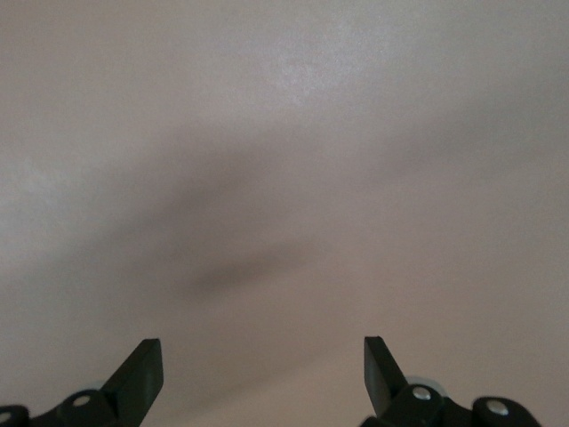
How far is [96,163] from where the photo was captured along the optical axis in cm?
30.8

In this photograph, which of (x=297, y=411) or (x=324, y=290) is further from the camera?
(x=297, y=411)

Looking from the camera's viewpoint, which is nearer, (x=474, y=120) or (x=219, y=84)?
(x=219, y=84)

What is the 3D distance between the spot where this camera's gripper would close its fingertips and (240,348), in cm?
23.2

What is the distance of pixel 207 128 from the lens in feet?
1.006

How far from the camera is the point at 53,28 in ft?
0.905

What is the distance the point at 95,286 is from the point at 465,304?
1.290 ft

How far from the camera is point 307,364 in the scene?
387 millimetres

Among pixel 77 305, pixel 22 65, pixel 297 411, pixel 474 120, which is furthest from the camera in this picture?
pixel 297 411

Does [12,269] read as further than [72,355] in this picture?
No

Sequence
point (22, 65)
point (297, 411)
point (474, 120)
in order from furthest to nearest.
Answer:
point (297, 411)
point (474, 120)
point (22, 65)

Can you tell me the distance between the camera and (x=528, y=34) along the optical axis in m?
0.302

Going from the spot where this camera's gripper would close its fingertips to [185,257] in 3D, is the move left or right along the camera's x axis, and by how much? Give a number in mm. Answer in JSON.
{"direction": "left", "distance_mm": 89}

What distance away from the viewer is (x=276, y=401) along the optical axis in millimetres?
399

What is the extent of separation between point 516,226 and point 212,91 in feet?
1.091

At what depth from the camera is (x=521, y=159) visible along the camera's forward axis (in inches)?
13.21

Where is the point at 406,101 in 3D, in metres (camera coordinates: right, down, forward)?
(0.109, -0.103, 0.312)

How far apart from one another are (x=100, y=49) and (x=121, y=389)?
0.907 ft

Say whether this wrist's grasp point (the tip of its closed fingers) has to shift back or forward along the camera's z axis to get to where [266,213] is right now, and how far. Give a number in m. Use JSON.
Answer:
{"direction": "forward", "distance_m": 0.169}

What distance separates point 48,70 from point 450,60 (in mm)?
346

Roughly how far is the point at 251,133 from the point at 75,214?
182mm

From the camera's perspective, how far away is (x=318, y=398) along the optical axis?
402mm

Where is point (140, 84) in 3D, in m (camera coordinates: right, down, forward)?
(-0.125, -0.111, 0.292)

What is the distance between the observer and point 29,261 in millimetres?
330

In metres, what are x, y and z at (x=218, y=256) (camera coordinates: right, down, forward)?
(-0.068, 0.041, 0.343)

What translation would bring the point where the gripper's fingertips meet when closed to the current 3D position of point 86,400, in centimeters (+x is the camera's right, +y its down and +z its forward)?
(-4.9, -0.4, -6.2)

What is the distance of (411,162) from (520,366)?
29.7cm
